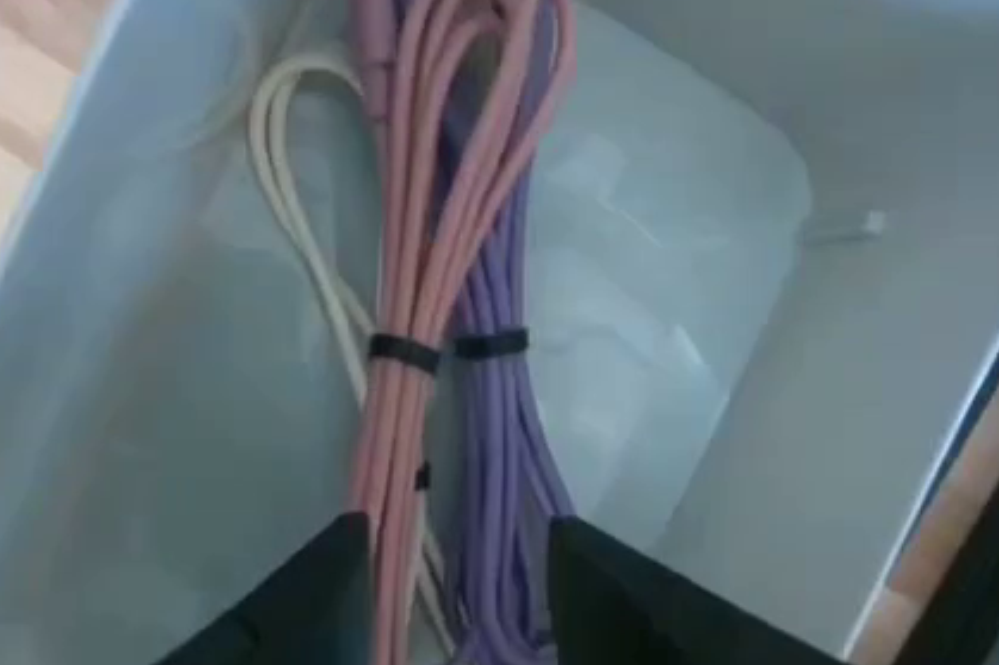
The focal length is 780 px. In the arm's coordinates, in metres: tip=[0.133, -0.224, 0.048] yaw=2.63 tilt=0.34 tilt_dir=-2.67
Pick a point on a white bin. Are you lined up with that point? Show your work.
White bin: at (129, 470)
Spot straight below the gripper: (410, 504)
Offset right in the image ≈ -0.051 m
Offset up in the image ≈ 0.003 m
Image right, in the arm's axes = (cos(yaw), sin(yaw)) = (cos(2.63), sin(2.63)) = (-0.872, 0.490)
Image up, in the arm's axes = (-sin(yaw), cos(yaw)) = (-0.490, -0.872)
Move = offset right · image right + offset up · image up = -0.051 · (-0.872, 0.490) + 0.003 · (-0.490, -0.872) = (0.043, -0.028) m
New position = tip + move = (0.133, -0.224) + (0.043, -0.028) = (0.176, -0.252) m
Length of the move = √(0.043² + (-0.028)²) = 0.051 m
Lined up (within 0.02 m)? 0.051 ≥ 0.02, so no
